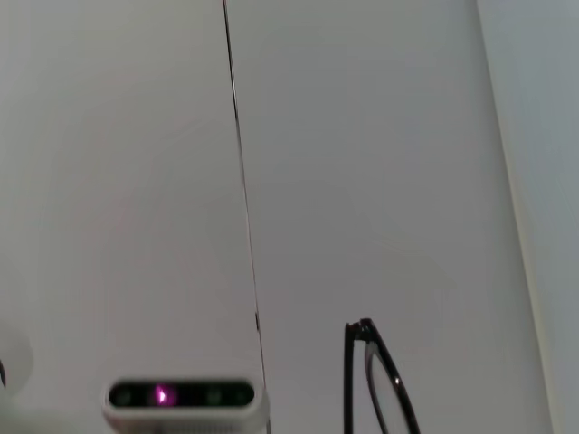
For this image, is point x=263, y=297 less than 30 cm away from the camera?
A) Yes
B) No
B) No
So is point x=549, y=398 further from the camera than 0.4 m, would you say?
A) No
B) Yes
B) Yes
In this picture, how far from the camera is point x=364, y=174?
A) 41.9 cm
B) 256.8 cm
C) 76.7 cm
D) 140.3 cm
C) 76.7 cm
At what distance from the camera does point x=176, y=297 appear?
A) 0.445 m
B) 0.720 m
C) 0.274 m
B) 0.720 m
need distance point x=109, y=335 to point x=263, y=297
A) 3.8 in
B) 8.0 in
B) 8.0 in
